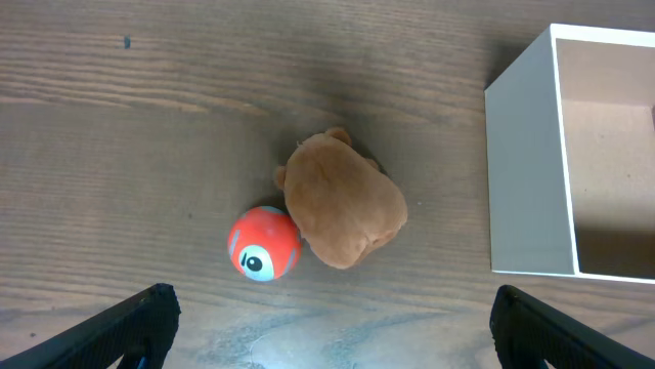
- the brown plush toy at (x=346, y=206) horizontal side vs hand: right
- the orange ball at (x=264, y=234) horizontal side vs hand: left
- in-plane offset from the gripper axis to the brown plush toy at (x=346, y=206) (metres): right 0.012, down 0.041
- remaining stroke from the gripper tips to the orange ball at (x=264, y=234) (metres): 0.137
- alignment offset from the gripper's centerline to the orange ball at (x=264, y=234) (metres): left 0.049, down 0.071
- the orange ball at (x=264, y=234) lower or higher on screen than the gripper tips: higher
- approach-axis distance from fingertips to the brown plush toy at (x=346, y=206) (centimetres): 12.7
